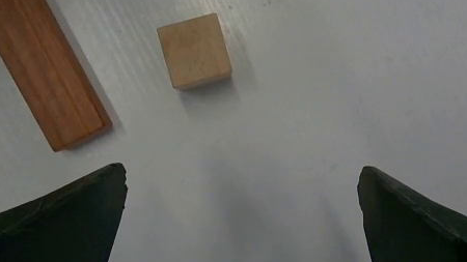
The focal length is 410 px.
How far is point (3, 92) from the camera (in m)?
0.22
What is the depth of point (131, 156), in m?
0.22
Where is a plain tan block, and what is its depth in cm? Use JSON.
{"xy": [192, 42], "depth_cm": 19.3}
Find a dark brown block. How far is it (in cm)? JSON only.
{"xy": [12, 9], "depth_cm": 20.1}
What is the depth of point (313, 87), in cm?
22.8
